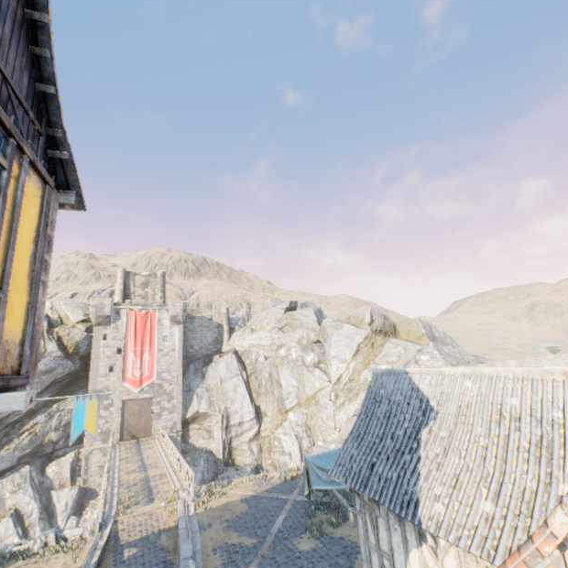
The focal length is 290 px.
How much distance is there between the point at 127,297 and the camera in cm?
3789

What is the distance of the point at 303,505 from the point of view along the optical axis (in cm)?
1440

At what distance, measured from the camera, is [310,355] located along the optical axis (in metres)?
33.9

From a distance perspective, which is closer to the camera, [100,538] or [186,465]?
[100,538]

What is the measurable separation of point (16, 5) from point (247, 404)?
114 feet

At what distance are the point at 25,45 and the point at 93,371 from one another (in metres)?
32.8

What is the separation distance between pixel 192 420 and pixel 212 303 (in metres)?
42.5

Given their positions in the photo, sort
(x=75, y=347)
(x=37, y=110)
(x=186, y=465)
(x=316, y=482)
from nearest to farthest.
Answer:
(x=37, y=110) < (x=316, y=482) < (x=186, y=465) < (x=75, y=347)

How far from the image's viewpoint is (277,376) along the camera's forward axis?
3423 cm

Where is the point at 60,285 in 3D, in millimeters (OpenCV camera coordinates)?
(-58220, 447, 76312)

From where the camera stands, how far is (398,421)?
28.7ft

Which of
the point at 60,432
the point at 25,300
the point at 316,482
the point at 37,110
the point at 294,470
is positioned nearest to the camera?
the point at 25,300

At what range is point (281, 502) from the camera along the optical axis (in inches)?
584

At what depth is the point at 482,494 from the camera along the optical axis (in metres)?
5.97

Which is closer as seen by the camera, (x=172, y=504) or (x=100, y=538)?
(x=100, y=538)

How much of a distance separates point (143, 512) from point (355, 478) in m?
12.7

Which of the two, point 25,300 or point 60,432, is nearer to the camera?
point 25,300

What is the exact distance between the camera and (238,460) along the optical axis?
3084cm

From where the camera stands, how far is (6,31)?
11.8ft

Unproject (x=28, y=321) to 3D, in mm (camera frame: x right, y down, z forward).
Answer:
(-3373, 495, 3859)

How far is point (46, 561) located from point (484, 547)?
51.3 feet

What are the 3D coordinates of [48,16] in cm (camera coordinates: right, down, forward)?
(-327, -371, 410)

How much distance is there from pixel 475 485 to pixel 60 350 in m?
36.1
